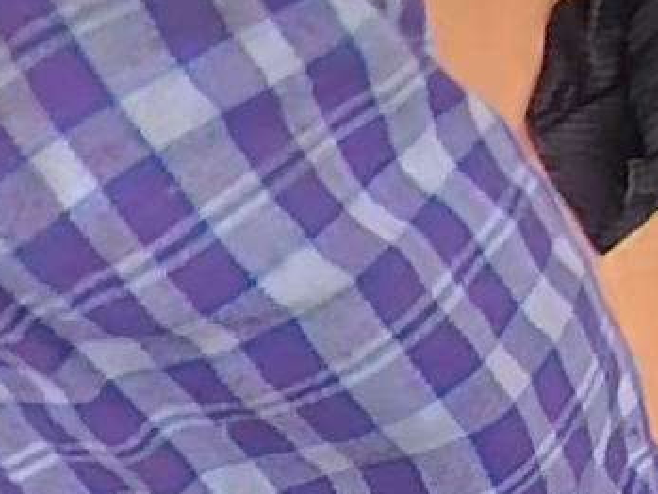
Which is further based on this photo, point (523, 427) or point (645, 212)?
point (645, 212)

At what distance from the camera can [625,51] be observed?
63.9cm

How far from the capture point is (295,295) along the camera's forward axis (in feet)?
0.402

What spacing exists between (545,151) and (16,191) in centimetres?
55.9

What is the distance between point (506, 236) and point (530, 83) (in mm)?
535

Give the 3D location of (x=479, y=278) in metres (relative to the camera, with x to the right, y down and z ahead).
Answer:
(0.018, 0.004, 0.136)

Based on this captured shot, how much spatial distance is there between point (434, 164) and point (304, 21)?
2.6 cm

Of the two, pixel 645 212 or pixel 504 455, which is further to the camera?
pixel 645 212

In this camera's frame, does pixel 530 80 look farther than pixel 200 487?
Yes

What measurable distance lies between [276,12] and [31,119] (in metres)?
0.027

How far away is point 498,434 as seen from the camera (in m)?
0.134

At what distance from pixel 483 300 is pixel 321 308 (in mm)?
22

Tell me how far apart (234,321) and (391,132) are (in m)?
0.029

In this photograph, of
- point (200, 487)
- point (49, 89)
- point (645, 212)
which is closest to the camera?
point (49, 89)

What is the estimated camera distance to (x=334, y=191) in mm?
128

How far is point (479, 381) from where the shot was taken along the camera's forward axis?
0.433 ft

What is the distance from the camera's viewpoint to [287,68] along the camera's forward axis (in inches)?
4.78

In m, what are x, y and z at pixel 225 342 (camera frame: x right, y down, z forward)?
(-0.011, 0.010, 0.125)

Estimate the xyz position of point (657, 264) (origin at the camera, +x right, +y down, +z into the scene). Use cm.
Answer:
(18.7, 1.0, 66.8)

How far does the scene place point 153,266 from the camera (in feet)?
0.389

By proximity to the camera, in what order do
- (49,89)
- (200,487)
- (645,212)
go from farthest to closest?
1. (645,212)
2. (200,487)
3. (49,89)

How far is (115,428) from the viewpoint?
13.5 centimetres

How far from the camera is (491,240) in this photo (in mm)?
139
